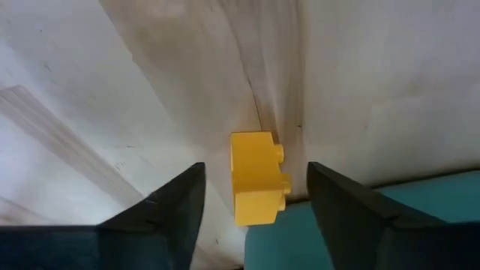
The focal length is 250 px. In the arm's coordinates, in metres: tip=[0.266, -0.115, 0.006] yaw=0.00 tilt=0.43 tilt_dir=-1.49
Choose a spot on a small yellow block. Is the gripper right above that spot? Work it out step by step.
Small yellow block: pixel (260, 184)
Spot straight below the gripper: (263, 175)
Error right in the image: about -0.003 m
Error up in the image: about 0.006 m (measured in the arm's xy plane; from this camera angle, the point appears below the landing spot)
Image right, in the arm's axes = (cos(yaw), sin(yaw)) = (cos(0.00), sin(0.00)) = (1.000, 0.000)
Image up, in the arm's axes = (-sin(yaw), cos(yaw)) = (0.000, 1.000)
Move = error right * image right + error up * image up = -0.003 * (1.000, 0.000) + 0.006 * (0.000, 1.000) = (-0.003, 0.006) m
Goal = tip + move = (0.266, -0.115) + (-0.003, 0.006) = (0.263, -0.109) m
Length of the move = sqrt((-0.003)^2 + 0.006^2) = 0.007 m
Lined up (within 0.02 m)? 0.007 < 0.02, so yes
